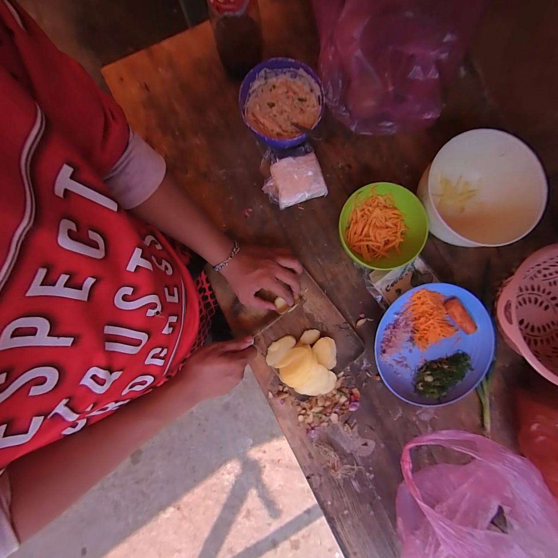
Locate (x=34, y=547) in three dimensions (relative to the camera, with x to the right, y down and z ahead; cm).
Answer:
(-108.0, 118.9, 115.9)

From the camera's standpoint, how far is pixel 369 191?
18.45 inches

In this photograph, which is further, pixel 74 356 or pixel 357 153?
pixel 357 153

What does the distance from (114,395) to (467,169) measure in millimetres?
670

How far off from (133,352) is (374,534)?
0.55m

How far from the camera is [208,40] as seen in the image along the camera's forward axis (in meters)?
0.53

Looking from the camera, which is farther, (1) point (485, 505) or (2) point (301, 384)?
(2) point (301, 384)

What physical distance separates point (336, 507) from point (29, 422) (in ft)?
1.68

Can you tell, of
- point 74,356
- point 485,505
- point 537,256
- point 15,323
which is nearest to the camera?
point 15,323

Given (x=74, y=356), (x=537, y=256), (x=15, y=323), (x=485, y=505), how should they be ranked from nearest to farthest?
(x=15, y=323)
(x=74, y=356)
(x=485, y=505)
(x=537, y=256)

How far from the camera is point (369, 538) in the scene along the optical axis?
470 millimetres

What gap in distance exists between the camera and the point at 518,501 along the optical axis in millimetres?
292

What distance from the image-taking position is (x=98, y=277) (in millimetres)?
227

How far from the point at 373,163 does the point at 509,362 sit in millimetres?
471

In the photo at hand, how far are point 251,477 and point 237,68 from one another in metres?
1.55

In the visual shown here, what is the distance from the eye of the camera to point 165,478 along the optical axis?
1.23 m

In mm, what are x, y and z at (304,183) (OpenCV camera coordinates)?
(49, -181, 490)

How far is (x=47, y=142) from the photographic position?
0.18 meters

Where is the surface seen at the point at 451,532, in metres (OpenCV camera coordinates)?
(0.206, 0.302, 0.306)

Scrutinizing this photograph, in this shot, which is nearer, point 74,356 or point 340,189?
point 74,356

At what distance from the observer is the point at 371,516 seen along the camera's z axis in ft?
1.55

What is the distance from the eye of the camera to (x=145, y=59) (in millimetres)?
535

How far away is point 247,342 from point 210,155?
382 mm
